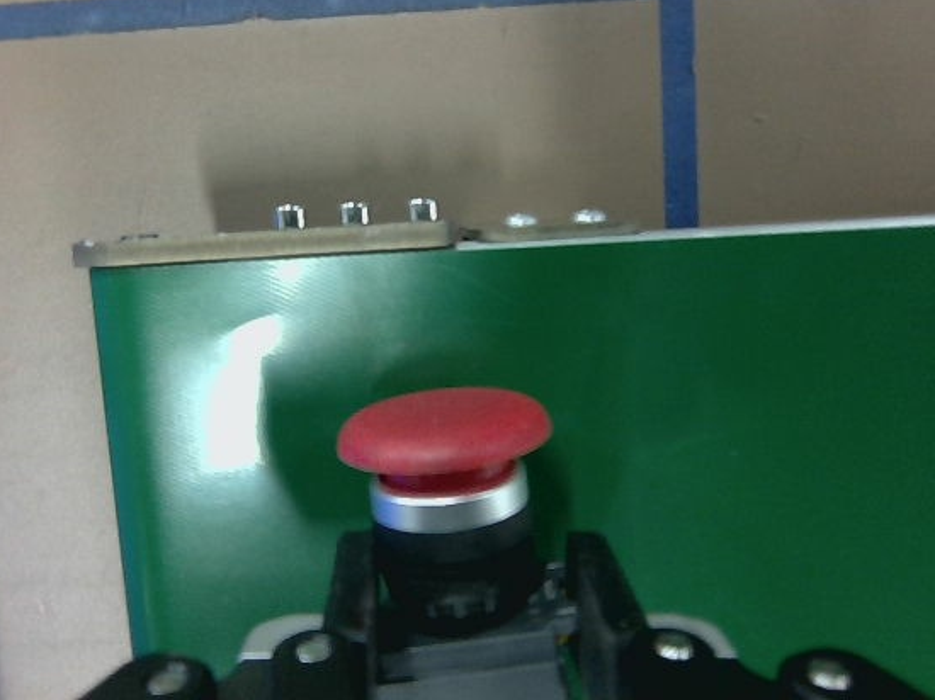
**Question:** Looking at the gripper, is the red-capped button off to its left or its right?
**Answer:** Left.

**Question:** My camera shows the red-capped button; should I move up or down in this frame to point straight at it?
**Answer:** Up.

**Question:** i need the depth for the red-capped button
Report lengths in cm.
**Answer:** 15.2 centimeters.

